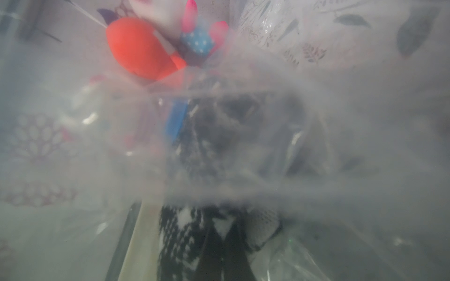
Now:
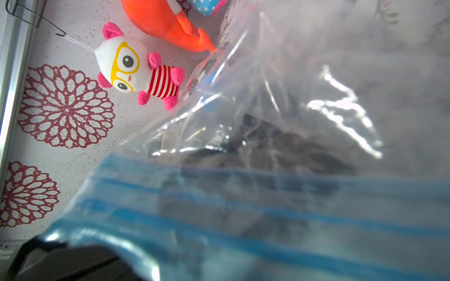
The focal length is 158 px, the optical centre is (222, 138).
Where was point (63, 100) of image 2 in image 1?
[35, 150]
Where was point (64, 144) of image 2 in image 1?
[30, 202]
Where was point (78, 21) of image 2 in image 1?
[63, 66]
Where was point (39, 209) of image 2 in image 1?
out of view
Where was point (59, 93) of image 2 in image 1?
[32, 142]
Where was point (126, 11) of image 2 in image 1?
[113, 54]
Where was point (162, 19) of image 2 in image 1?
[153, 61]
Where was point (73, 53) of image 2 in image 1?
[54, 99]
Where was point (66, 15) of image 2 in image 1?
[49, 60]
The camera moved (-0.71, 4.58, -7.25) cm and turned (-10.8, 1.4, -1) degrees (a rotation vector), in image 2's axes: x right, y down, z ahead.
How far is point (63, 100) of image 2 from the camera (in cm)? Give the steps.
In image 1: (35, 150)
Lens distortion: small
Corrected for the turn = (35, 150) rotated by (10.8, -1.4, 1) degrees = (24, 117)
Shift in x = 24 − 63 = -39 px
Pixels from centre = 24 − 222 = -198 px
Depth = (focal length × move right − pixels from centre × move ahead) / shift = (158 × (-0.71) − (-198) × (-7.25)) / (-39) = (-112.18 − 1435.5) / (-39) = -1547.68 / (-39) = 39.7 cm
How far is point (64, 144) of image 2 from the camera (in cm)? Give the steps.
In image 1: (30, 202)
Lens distortion: small
Corrected for the turn = (30, 202) rotated by (10.8, -1.4, 1) degrees = (30, 168)
Shift in x = 30 − 64 = -34 px
Pixels from centre = 30 − 222 = -192 px
Depth = (focal length × move right − pixels from centre × move ahead) / shift = (158 × (-0.71) − (-192) × (-7.25)) / (-34) = (-112.18 − 1392) / (-34) = -1504.18 / (-34) = 44.2 cm
